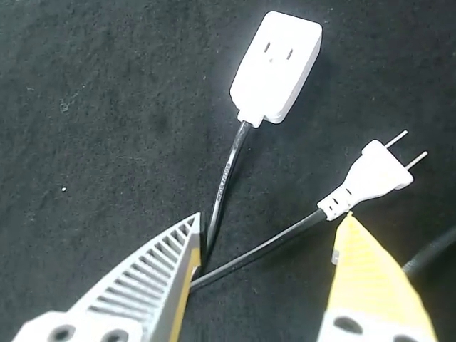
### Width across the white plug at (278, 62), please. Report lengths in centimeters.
Somewhere near 3.2 centimeters.

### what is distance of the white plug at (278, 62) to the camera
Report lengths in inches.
Looks like 6.1 inches.

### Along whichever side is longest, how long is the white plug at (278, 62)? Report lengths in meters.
0.055 meters end to end.

